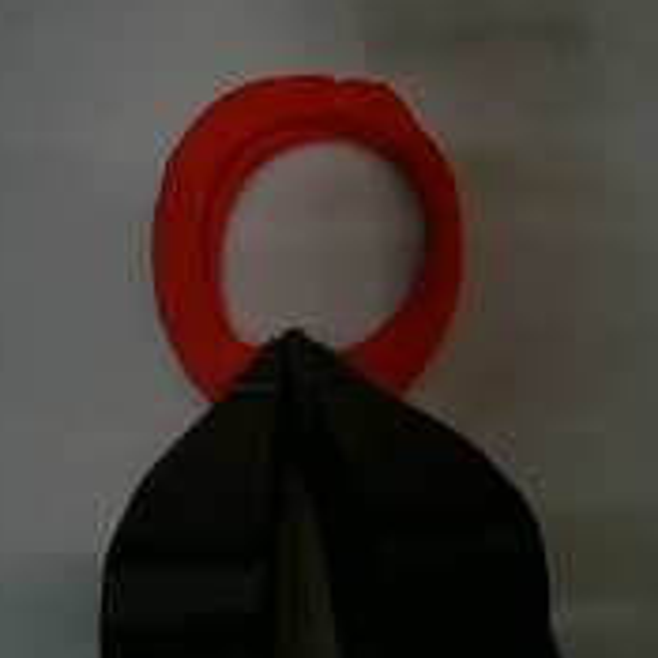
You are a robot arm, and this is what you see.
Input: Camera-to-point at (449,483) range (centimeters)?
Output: 8.5 cm
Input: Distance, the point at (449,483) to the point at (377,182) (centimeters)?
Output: 8.7 cm
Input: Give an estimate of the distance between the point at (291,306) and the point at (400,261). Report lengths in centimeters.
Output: 3.0 cm
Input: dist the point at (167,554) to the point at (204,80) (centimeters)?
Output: 11.9 cm
